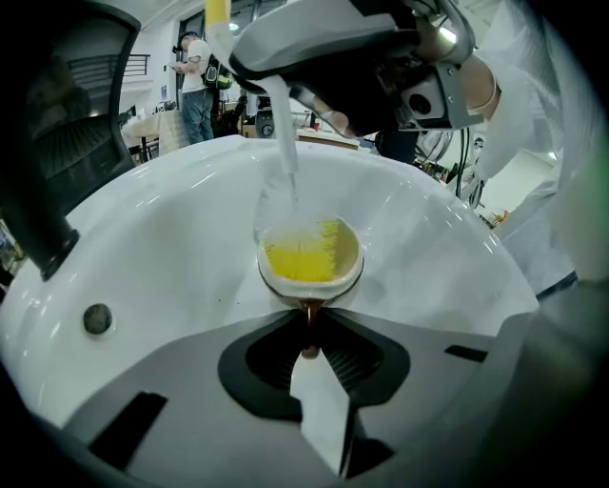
Would you say point (244, 189) lies more than 110 mm from where the camera is? True or false? Answer: True.
Please identify which of point (227, 174) and point (309, 288) is nearest the camera. Answer: Point (309, 288).
Can you estimate how far point (379, 354) is from point (233, 167)? Answer: 217 mm.
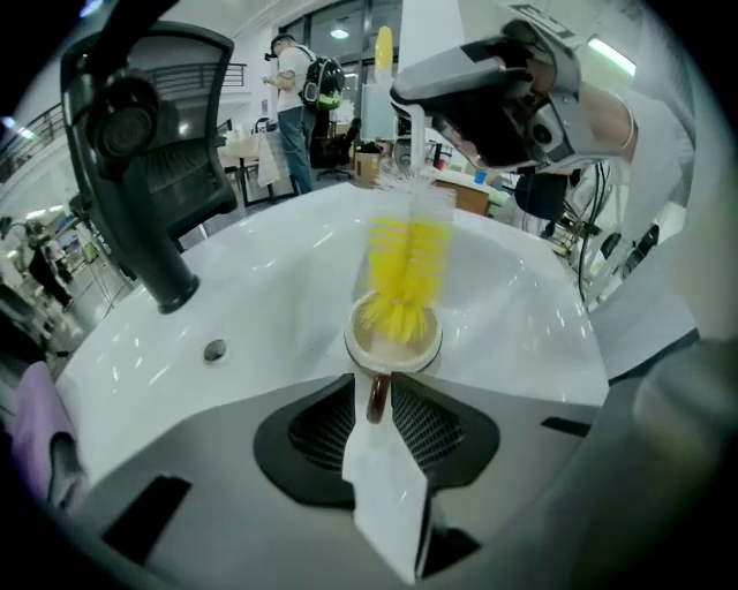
Would you say point (322, 154) lies more than 1000 mm from where the camera is? True or false? Answer: True.
Please identify which of point (273, 433) and point (227, 267) is nearest the camera. Answer: Point (273, 433).
Can you estimate how far point (236, 161) is from point (273, 433)? Answer: 2274 mm.
